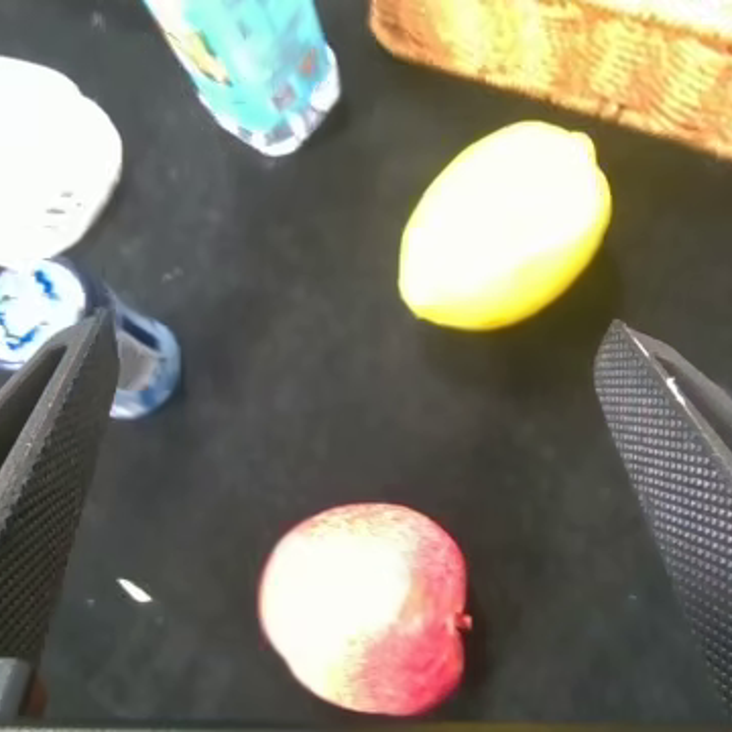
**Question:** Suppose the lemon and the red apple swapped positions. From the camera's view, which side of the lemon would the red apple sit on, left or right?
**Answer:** right

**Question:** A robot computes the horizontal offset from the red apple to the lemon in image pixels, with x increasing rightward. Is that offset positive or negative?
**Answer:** positive

